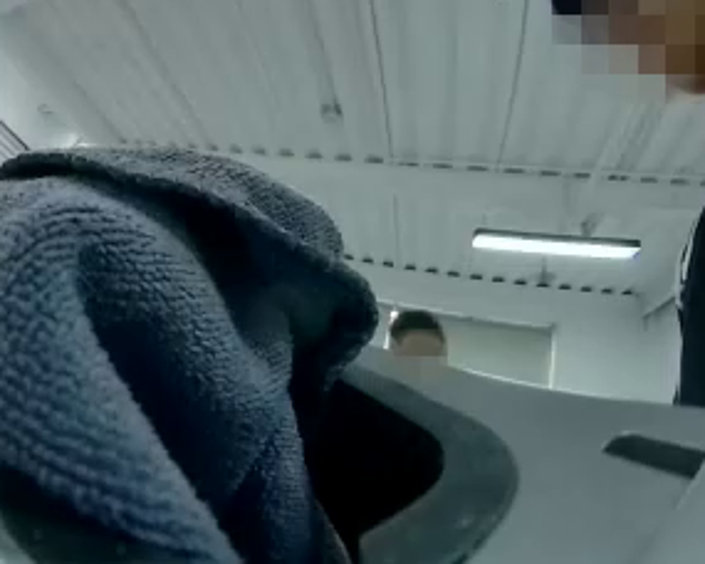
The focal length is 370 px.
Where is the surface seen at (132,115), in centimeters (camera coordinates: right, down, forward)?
(-201.2, -148.1, 281.2)

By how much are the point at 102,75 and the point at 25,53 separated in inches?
28.37

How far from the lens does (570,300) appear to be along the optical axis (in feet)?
14.72

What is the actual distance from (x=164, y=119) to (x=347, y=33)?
6.448ft

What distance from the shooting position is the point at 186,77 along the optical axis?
225.6 cm

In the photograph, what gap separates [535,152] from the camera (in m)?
2.43

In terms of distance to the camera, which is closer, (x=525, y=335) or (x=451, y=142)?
(x=451, y=142)

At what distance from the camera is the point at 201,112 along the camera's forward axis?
2611mm

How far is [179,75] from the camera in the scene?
2.24 metres

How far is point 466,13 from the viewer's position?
1.57 m

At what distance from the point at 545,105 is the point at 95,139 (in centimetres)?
386.0

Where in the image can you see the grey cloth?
(100, 335)

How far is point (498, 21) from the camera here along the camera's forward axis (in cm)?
158.2

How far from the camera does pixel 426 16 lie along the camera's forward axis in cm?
161.8

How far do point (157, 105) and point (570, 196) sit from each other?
3353 millimetres

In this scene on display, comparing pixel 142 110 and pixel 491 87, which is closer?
pixel 491 87

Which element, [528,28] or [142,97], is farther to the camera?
[142,97]

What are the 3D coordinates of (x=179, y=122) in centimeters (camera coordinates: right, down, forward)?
(-147.4, -134.6, 279.8)
